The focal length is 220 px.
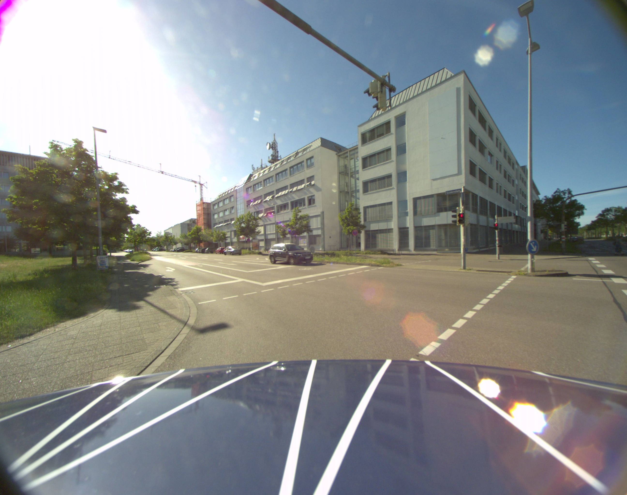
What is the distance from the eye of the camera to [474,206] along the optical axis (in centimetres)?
2549

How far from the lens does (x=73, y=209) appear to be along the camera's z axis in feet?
46.7

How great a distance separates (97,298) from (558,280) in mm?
16713

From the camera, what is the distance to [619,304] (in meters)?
5.29

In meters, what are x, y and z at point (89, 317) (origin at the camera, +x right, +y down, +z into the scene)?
(-6.08, 1.84, 5.94)

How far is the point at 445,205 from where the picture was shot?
2926 cm

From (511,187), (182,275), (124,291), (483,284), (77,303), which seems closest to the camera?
(77,303)

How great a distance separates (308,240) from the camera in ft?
137

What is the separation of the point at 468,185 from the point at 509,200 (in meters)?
27.1

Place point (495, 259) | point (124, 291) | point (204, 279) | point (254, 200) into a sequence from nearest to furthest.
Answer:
point (124, 291), point (204, 279), point (495, 259), point (254, 200)

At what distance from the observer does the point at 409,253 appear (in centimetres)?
2676

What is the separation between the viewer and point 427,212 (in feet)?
84.3

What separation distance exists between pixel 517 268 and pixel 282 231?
34052mm

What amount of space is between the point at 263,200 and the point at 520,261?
4816 centimetres

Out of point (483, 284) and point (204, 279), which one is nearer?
point (483, 284)

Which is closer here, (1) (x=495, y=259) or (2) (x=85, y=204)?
(2) (x=85, y=204)

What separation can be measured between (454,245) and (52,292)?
3033 cm

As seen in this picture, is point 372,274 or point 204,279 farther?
point 204,279

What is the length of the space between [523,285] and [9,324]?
14313 millimetres

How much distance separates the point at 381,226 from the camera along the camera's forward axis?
1187 inches

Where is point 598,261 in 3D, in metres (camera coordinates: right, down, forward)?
(18.37, 0.75, 14.28)

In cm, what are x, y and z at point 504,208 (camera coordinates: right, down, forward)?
(3358, -729, 3888)

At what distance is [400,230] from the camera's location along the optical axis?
28.4 metres
